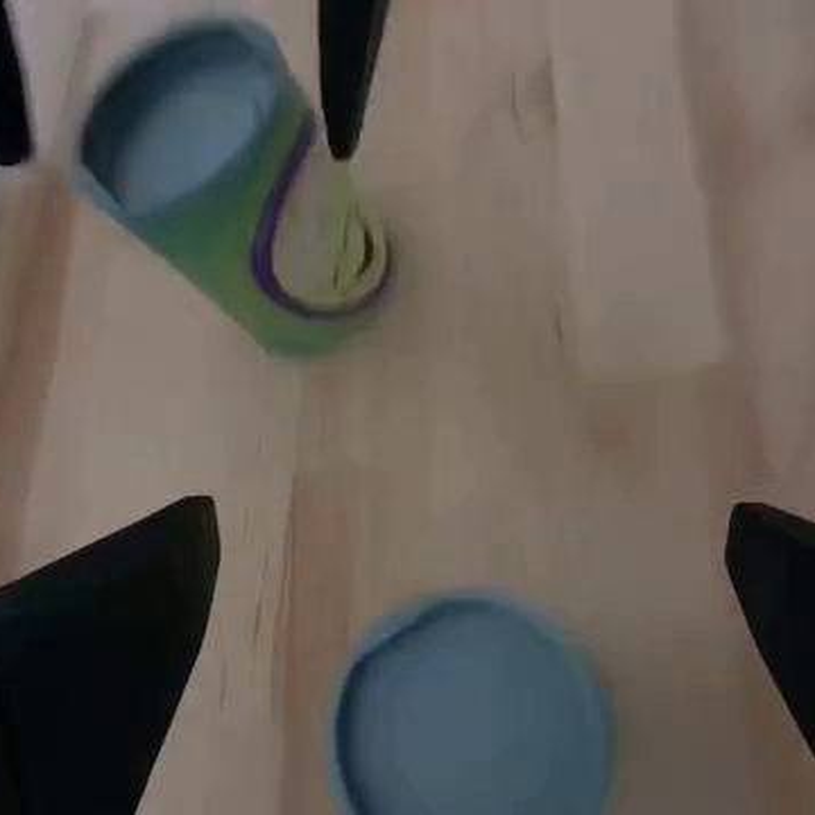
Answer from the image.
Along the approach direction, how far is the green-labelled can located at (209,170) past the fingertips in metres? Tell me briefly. 0.085 meters ahead.
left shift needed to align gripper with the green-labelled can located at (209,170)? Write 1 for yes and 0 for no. 1
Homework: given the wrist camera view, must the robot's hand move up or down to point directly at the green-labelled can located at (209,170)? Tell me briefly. It has to go up to point at the green-labelled can located at (209,170).
